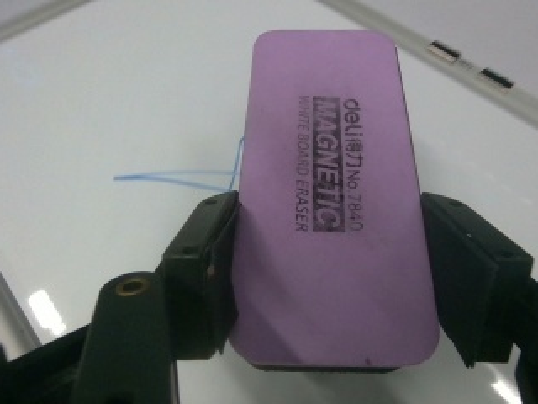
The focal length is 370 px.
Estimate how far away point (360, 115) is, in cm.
9.7
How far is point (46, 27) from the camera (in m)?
0.24
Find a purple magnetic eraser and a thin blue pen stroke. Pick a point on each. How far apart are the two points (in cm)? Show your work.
Purple magnetic eraser: at (333, 287), depth ≈ 8.1 cm
Thin blue pen stroke: at (165, 177), depth ≈ 17.6 cm
Gap in the image plane ≈ 7.6 cm
Depth gap = 17.6 − 8.1 = 9.5 cm
Distance = √(gap in the image plane² + depth gap²) = √(7.6² + 9.5²) = 12.2 cm
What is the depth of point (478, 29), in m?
0.24
